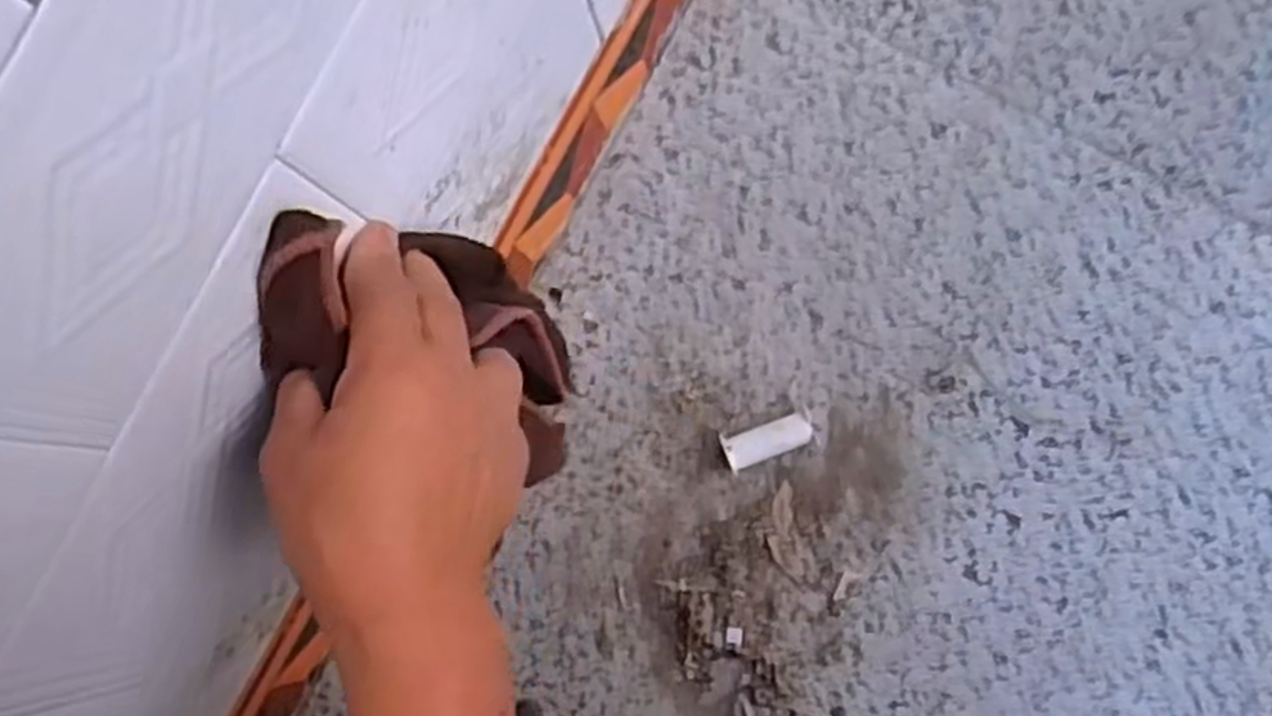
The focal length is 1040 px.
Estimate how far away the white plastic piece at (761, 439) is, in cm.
57.0
